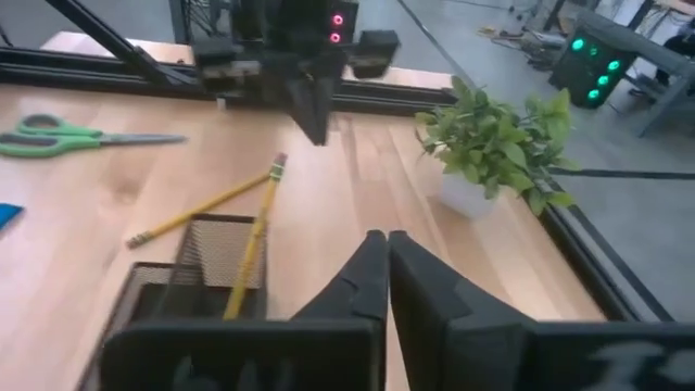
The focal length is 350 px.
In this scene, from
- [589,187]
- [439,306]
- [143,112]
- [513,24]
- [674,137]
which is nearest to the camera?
[439,306]

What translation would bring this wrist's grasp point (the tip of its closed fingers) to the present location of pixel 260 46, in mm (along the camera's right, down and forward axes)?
(-83, -145, 190)

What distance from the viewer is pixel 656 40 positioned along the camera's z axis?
3.030 m

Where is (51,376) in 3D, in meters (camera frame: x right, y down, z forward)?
(-0.202, 0.125, 0.240)

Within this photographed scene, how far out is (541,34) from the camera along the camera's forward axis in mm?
3589

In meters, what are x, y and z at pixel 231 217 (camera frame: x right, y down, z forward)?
(-0.078, 0.016, 0.242)

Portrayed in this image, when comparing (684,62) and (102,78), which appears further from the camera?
(684,62)

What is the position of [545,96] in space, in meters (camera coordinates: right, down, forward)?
(1.709, -0.837, 2.973)

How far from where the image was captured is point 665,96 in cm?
275.4

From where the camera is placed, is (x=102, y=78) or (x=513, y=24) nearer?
(x=102, y=78)

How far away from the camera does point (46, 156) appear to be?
0.388m

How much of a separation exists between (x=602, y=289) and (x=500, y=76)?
3.176m

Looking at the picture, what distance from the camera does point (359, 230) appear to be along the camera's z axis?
15.30 inches

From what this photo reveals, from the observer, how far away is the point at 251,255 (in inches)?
9.26

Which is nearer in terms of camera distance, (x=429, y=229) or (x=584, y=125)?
(x=429, y=229)

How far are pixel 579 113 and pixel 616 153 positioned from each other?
1.844 feet

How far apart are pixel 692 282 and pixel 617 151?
3.823ft

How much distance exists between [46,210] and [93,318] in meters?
0.141

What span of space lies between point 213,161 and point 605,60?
332.6 cm

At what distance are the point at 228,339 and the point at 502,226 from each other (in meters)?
0.450

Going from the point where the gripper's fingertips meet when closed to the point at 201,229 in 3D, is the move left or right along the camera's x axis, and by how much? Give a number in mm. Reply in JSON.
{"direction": "left", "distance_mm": 110}

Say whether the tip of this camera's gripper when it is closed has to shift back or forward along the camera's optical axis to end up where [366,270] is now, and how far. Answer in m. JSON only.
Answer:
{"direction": "back", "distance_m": 0.033}

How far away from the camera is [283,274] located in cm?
33.2

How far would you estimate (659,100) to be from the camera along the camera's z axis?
278.8 cm

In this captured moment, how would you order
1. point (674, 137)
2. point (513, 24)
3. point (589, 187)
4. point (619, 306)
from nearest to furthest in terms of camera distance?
point (619, 306) < point (589, 187) < point (674, 137) < point (513, 24)

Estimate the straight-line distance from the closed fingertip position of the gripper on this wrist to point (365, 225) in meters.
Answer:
0.287

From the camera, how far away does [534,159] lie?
346 millimetres
